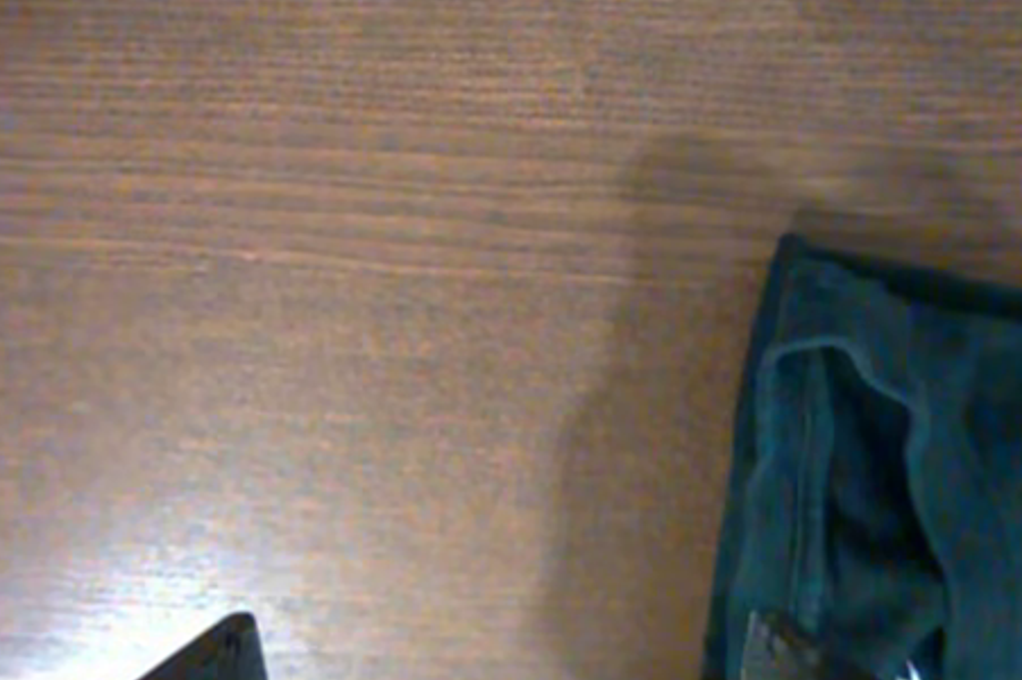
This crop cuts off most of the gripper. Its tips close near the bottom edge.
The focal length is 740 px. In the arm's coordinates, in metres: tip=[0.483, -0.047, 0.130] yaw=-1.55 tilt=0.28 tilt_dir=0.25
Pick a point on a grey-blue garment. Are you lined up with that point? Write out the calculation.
Grey-blue garment: at (977, 515)
Where the gripper would land: (536, 420)
Gap right in the picture ≈ 0.123 m
Gap up in the picture ≈ -0.020 m
Picture right, in the arm's axes = (cos(yaw), sin(yaw)) = (cos(-1.55), sin(-1.55)) = (0.021, -1.000)
Picture up, in the arm's axes = (-sin(yaw), cos(yaw)) = (1.000, 0.021)
Move = gap right · picture right + gap up · picture up = 0.123 · (0.021, -1.000) + (-0.020) · (1.000, 0.021) = (-0.017, -0.123) m
Target = tip + move = (0.483, -0.047) + (-0.017, -0.123) = (0.466, -0.170) m
Length of the move = √((-0.017)² + (-0.123)²) = 0.124 m
Lined up (within 0.02 m)? 0.124 ≥ 0.02, so no
